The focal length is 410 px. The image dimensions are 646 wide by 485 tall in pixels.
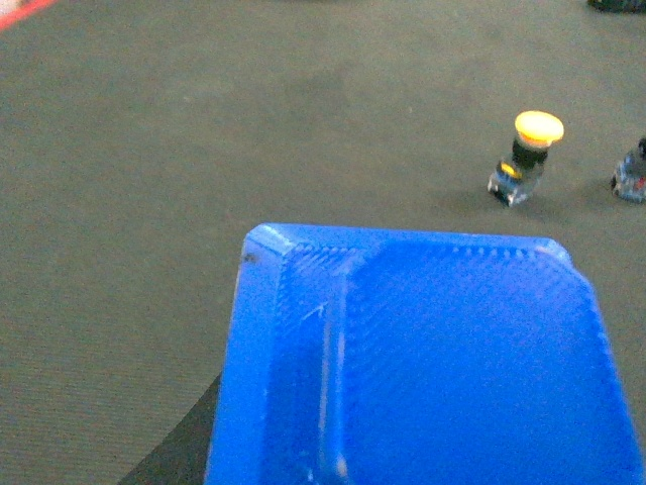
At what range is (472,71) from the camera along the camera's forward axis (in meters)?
0.63

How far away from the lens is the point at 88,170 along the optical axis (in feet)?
1.37

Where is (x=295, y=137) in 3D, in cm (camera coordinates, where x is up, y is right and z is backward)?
(13.3, -4.4, -47.1)

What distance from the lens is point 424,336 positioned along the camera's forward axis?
67mm

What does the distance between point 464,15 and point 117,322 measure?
85.3 centimetres

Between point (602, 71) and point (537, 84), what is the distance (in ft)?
0.46

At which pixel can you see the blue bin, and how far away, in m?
[425,364], 0.065 m

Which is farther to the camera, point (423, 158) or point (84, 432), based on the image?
point (423, 158)

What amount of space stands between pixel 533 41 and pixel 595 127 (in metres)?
0.31

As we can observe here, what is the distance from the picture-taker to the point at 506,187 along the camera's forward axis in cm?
38.5

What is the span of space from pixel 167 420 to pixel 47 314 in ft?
0.42

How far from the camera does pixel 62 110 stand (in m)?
0.50

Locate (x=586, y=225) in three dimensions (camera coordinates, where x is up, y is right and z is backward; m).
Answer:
(0.025, 0.236, -0.378)

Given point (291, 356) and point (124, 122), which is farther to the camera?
point (124, 122)

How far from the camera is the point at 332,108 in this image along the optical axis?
0.52 m

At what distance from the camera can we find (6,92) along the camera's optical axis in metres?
0.52

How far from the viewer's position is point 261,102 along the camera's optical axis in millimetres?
528

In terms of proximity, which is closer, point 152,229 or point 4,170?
point 152,229
